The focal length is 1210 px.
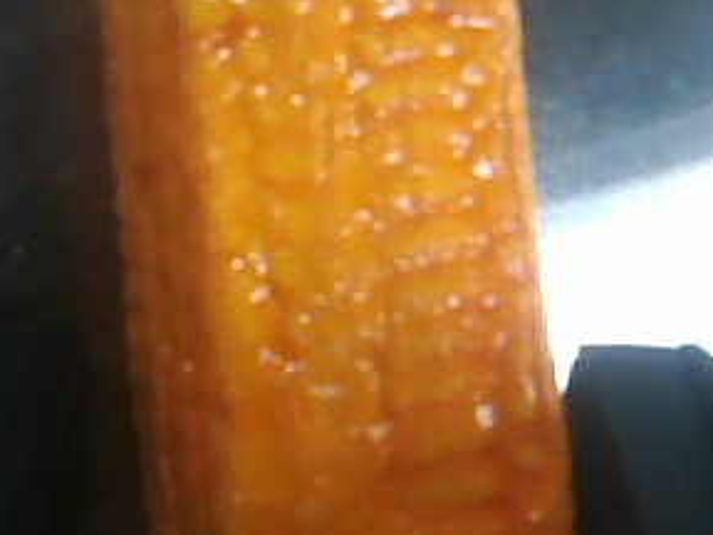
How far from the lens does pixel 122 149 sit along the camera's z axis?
0.109 m

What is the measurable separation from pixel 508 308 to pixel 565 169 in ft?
0.173

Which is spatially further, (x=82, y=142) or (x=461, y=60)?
(x=82, y=142)

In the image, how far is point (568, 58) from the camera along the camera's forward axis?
0.152m

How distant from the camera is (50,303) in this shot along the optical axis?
0.132 meters

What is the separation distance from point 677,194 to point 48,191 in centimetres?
8.0

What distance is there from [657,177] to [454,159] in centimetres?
6.3

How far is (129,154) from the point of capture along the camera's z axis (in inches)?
4.24

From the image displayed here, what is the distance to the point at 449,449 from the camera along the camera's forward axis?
102 millimetres

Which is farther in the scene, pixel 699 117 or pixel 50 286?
pixel 699 117

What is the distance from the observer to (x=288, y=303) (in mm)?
100

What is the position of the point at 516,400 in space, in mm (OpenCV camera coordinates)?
(13, 11, 104)

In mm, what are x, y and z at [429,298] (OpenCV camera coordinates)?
(6, 3, 102)

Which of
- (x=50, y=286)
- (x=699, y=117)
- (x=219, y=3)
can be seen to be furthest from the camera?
(x=699, y=117)

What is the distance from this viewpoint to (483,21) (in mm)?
105

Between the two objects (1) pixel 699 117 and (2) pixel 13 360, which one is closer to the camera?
(2) pixel 13 360

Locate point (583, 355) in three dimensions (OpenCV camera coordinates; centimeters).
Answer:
(2.0, 0.8, 10.9)

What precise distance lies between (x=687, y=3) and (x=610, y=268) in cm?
3.6

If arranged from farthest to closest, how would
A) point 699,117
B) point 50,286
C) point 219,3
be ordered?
1. point 699,117
2. point 50,286
3. point 219,3

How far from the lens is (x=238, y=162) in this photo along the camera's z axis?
100mm

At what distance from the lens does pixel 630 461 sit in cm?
9.7
